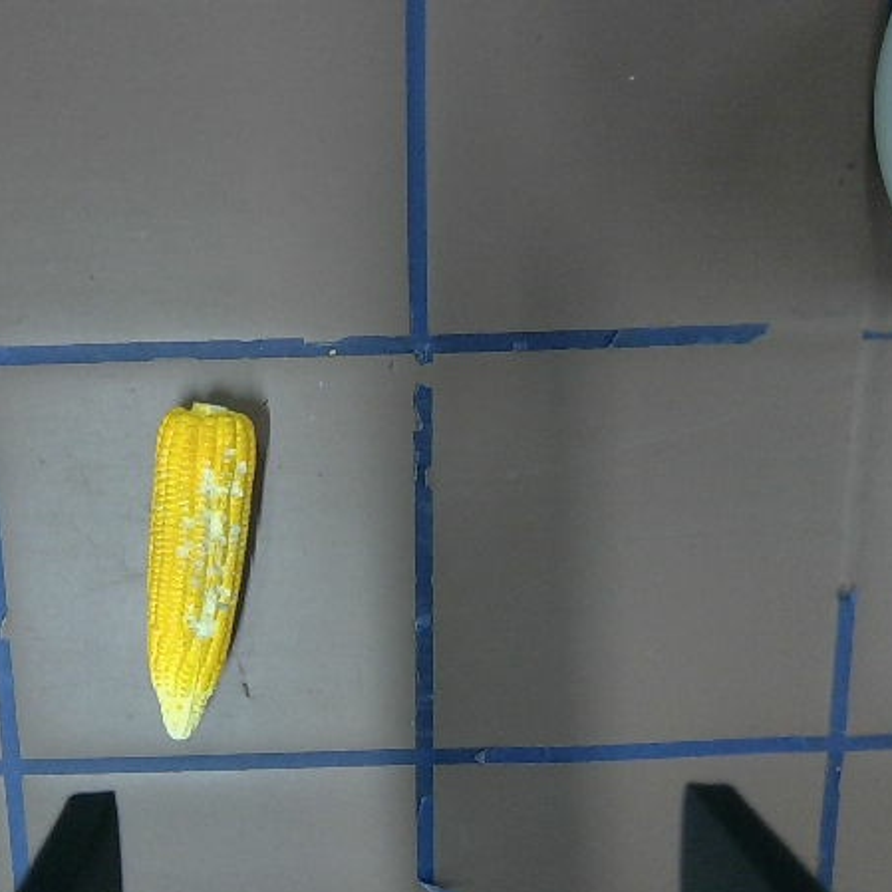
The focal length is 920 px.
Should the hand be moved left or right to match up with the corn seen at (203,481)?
left
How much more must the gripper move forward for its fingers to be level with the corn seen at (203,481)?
12.1 inches
